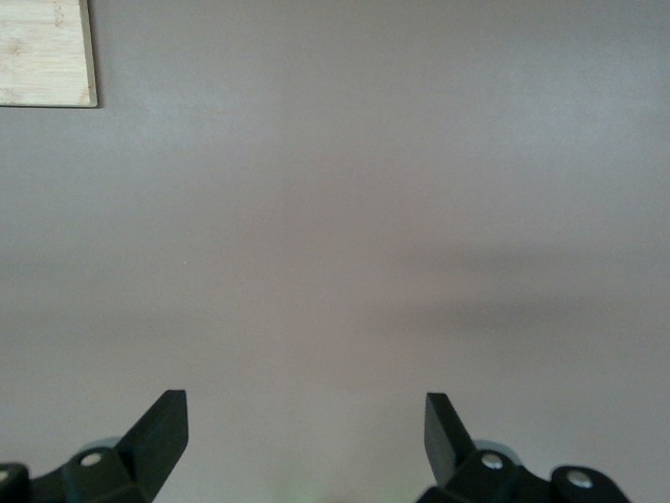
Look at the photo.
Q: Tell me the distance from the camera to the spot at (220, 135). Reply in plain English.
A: Around 52.2 cm.
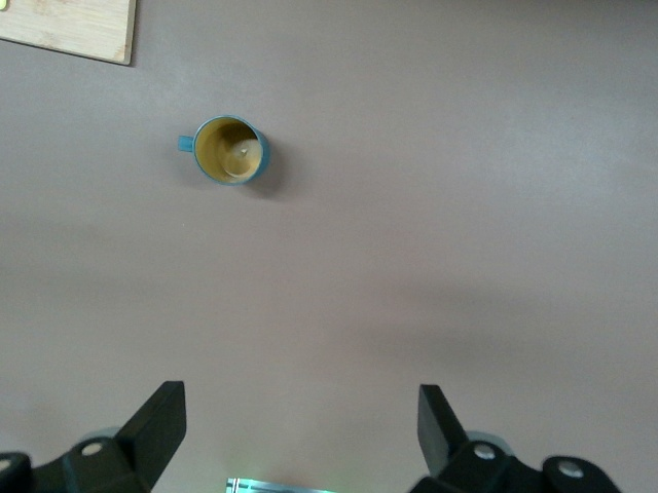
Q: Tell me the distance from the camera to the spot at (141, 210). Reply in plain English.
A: Around 57.6 cm.
